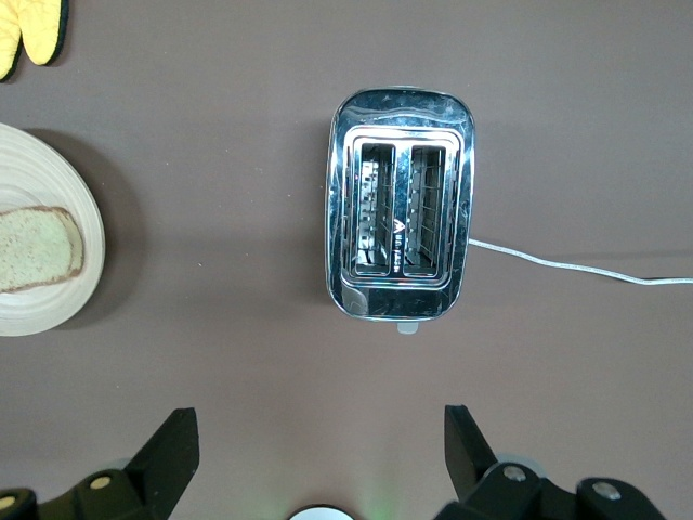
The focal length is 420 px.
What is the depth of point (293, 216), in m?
0.62
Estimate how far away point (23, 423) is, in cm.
67.7
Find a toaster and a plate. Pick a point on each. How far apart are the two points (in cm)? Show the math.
Toaster: at (401, 206), depth ≈ 44.4 cm
Plate: at (43, 185), depth ≈ 58.7 cm
Offset in the image plane ≈ 48.9 cm
Depth offset = 58.7 - 44.4 = 14.3 cm
Distance = sqrt(offset in the image plane^2 + depth offset^2) = sqrt(48.9^2 + 14.3^2) = 50.9 cm
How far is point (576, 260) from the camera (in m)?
0.63
